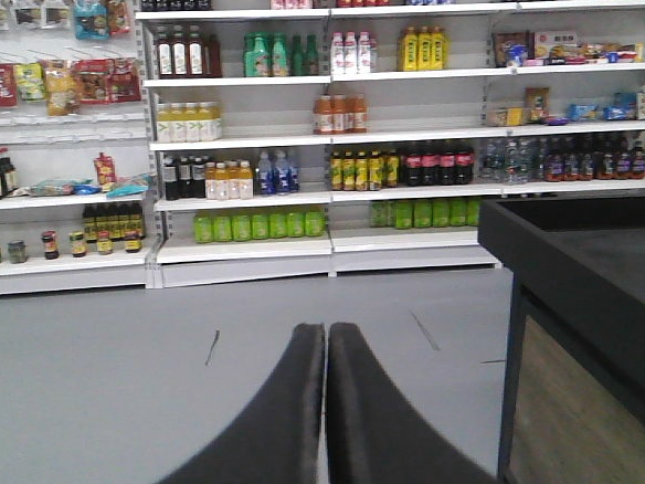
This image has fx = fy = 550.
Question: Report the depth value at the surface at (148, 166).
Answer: Roughly 298.2cm.

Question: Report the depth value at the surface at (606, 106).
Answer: Roughly 302.8cm.

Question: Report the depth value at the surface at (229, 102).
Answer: Roughly 288.5cm.

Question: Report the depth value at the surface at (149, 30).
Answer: Roughly 261.5cm.

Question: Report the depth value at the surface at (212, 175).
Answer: Roughly 272.1cm.

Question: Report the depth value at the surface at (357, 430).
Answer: Roughly 7.7cm.

